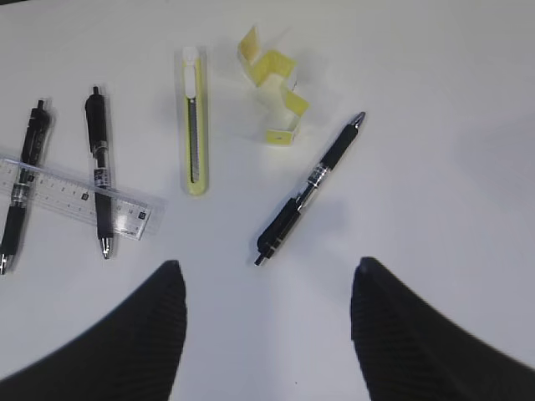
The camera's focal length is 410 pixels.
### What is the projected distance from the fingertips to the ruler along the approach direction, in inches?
8.1

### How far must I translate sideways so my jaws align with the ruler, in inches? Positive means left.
6.4

